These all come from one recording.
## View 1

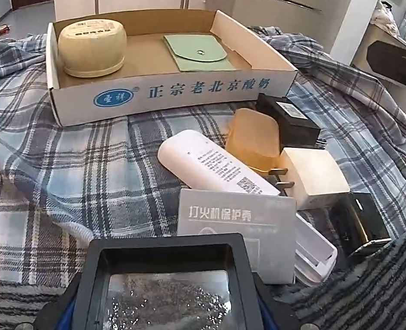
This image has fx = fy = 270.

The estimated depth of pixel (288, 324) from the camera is 7.3 cm.
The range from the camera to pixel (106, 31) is 23.3 cm.
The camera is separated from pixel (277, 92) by 28.0 cm.
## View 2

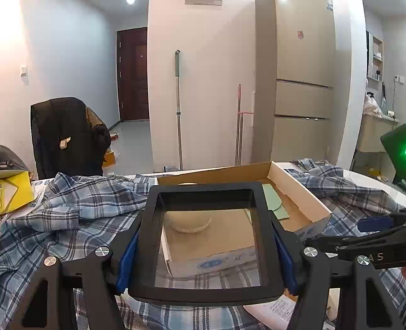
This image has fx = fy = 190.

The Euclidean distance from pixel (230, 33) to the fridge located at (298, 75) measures 72.6 cm.
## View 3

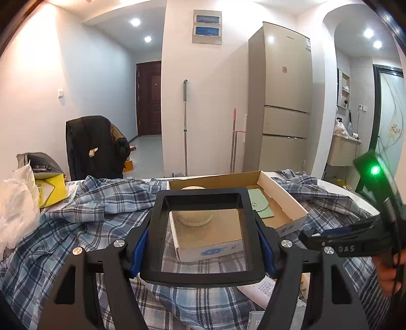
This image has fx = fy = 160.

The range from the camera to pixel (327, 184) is 42.4 cm.
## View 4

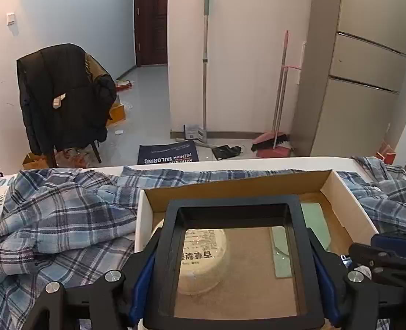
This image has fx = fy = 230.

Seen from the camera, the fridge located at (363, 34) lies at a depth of 78.9 cm.
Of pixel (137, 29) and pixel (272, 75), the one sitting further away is pixel (137, 29).
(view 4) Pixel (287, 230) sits 10.5 cm from the camera.
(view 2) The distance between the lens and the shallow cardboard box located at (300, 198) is 30.9 cm.
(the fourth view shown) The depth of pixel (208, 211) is 11.5 cm.
